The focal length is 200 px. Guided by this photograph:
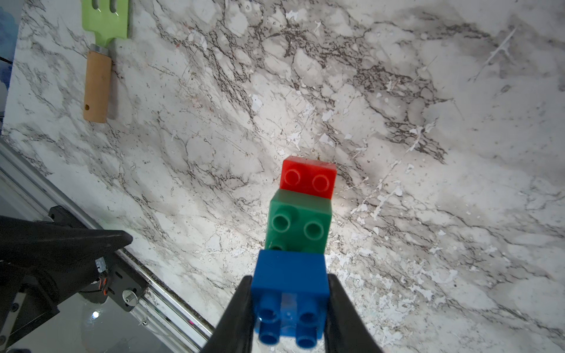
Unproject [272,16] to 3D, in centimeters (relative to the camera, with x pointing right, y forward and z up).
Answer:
(-1.1, 20.7, 15.5)

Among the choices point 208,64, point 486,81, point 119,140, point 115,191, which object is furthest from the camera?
point 115,191

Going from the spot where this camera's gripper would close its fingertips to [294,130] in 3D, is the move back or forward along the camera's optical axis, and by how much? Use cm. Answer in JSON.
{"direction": "forward", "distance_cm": 13.0}

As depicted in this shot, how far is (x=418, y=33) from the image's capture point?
0.602 feet

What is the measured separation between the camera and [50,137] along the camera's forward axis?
1.029 feet

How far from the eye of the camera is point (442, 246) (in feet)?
0.705

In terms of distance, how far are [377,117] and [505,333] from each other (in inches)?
10.45

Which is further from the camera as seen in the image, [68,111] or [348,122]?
[68,111]

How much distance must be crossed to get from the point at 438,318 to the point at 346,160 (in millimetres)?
206

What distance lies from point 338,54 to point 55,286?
1.464 feet

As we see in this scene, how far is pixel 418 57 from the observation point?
0.187m

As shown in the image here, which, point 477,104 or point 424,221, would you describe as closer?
point 477,104

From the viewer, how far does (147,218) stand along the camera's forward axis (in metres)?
0.301

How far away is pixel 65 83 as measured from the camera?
0.285m

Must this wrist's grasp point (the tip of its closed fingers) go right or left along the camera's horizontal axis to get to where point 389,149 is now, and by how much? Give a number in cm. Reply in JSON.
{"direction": "right", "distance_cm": 11.0}

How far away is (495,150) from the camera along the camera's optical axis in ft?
0.616

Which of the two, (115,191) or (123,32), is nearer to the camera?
(123,32)

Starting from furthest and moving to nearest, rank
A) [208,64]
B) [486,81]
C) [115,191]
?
1. [115,191]
2. [208,64]
3. [486,81]

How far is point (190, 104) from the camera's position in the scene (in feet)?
0.813

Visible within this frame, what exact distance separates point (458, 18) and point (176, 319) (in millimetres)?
508

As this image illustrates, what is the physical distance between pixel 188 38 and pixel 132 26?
8.1 cm

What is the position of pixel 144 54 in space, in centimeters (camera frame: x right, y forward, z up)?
(-17.6, 24.9, 14.2)

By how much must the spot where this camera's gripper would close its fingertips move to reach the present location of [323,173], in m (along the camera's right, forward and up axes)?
(0.023, 0.023, 0.051)

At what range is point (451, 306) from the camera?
22.5cm

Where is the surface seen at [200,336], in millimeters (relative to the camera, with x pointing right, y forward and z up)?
(-136, 323, -246)

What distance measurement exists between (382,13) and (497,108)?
0.134 meters

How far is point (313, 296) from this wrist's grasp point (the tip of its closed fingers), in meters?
0.021
